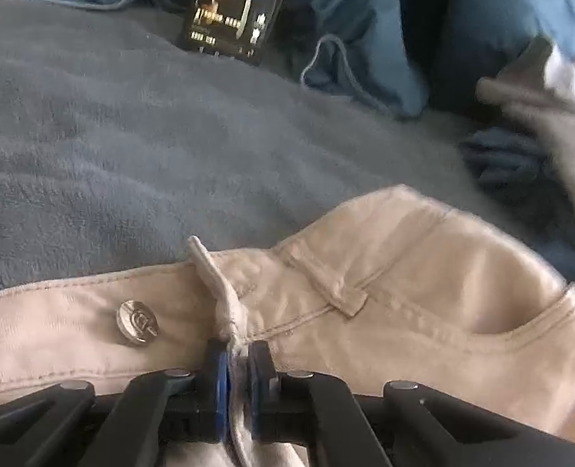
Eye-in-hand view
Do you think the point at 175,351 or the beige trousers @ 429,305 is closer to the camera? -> The nearer one is the point at 175,351.
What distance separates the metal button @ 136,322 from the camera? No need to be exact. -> I'd estimate 122 mm.
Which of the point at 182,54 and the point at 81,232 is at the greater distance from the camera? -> My answer is the point at 182,54.
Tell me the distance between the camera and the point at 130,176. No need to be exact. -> Close to 195 mm.
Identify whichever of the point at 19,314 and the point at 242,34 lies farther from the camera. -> The point at 242,34 is more distant.
